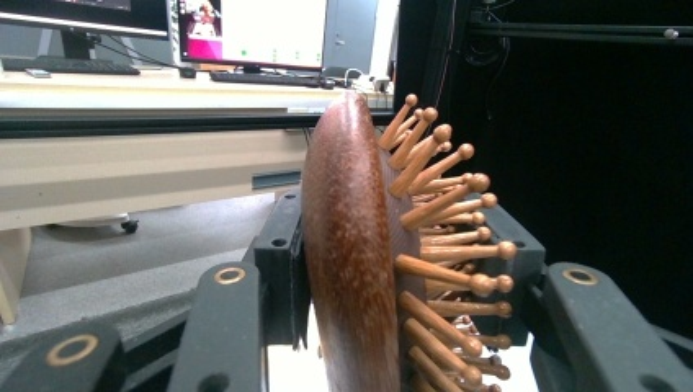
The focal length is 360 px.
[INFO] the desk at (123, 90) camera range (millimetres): 1020
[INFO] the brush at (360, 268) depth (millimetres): 70
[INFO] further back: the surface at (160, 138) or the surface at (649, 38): surface at (160, 138)
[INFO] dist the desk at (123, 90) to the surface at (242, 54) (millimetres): 577
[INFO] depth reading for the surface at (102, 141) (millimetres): 1058
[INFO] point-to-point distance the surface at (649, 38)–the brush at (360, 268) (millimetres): 1116
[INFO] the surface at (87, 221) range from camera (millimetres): 1533
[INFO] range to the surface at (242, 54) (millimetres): 1475
